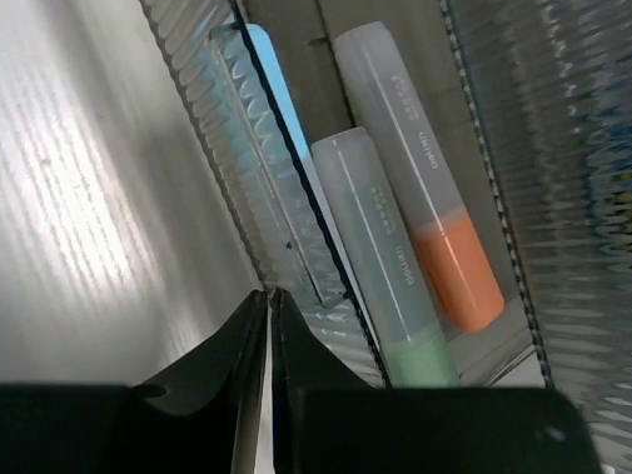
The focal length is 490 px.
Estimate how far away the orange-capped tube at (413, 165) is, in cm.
18.1
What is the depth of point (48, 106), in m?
0.186
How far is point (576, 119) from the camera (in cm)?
11.8
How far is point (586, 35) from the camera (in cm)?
10.7
